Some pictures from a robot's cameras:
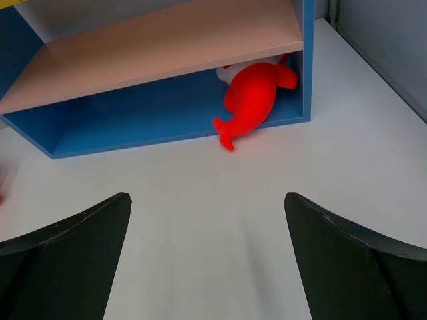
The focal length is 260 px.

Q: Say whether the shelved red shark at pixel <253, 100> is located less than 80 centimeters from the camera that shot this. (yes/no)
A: yes
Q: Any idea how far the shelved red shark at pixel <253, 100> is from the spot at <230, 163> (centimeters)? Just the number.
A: 10.1
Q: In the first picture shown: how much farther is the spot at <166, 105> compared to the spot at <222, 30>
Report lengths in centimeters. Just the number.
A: 15.2
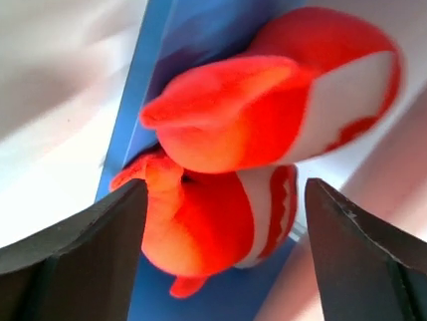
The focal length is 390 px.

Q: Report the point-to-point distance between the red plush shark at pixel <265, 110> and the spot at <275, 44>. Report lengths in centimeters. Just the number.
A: 5.1
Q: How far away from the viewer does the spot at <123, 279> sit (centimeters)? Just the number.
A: 12.0
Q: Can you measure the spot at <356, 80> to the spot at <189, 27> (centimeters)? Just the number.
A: 9.7
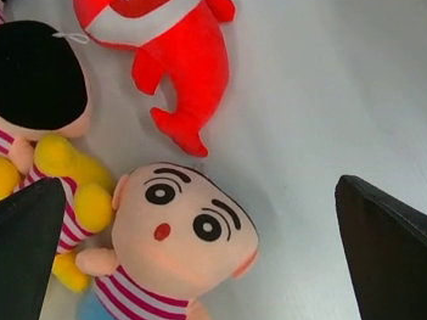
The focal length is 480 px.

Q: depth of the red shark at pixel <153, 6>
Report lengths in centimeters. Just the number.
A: 39.8
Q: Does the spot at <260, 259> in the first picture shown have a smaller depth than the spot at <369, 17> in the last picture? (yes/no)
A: yes
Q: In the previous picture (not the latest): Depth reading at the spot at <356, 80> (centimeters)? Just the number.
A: 20.9
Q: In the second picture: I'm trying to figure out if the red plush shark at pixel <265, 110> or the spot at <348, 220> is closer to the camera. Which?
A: spot at <348, 220>
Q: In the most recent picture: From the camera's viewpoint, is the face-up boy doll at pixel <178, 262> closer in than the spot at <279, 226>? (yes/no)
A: yes
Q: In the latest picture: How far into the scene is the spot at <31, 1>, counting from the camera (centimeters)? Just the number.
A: 50.5
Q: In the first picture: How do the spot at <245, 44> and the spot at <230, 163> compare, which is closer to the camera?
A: spot at <245, 44>
